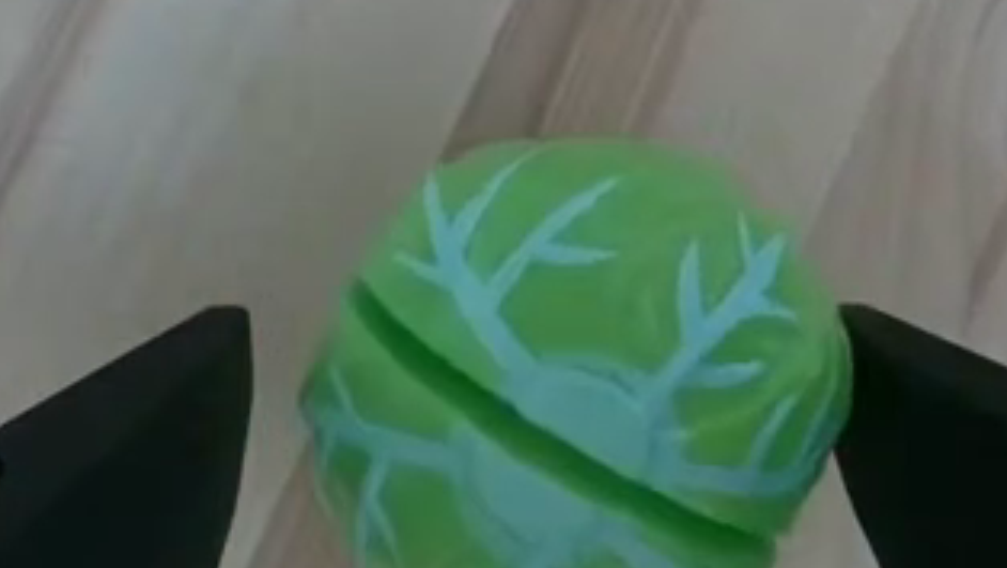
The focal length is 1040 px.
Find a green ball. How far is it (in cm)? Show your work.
Pixel: (575, 399)
Edge pixels: (357, 282), (791, 518)
Apparent span = √((791 - 357)² + (518 - 282)²) = 494 px
Actual span ≈ 4.5 cm
Depth = focal length × actual span / apparent span = 1040 × 4.5 / 494 = 9.5 cm
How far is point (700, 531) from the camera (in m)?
0.090
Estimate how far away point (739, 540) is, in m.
0.092
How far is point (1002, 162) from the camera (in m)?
0.133
